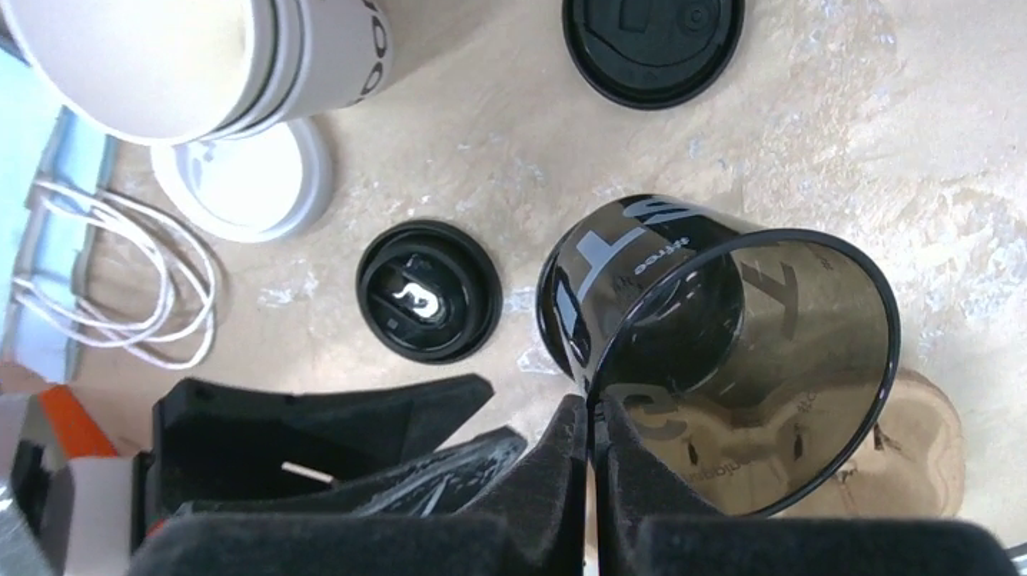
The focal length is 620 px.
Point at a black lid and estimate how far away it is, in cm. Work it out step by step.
Location: (651, 39)
Edge pixels: (569, 50), (733, 50)
Size in pixels = 733 − 569 = 164 px
Physical size ≈ 8.0 cm
Depth = focal length × physical size / size in pixels = 620 × 8.0 / 164 = 30.2 cm
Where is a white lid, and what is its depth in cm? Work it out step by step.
Location: (246, 186)
Edge pixels: (173, 201), (331, 171)
Size in pixels = √((331 − 173)² + (201 − 171)²) = 161 px
Physical size ≈ 8.6 cm
Depth = focal length × physical size / size in pixels = 620 × 8.6 / 161 = 33.1 cm
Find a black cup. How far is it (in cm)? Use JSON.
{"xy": [718, 319], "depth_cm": 21.5}
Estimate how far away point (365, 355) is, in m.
0.401
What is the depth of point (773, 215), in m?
0.343
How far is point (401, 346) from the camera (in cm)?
37.6
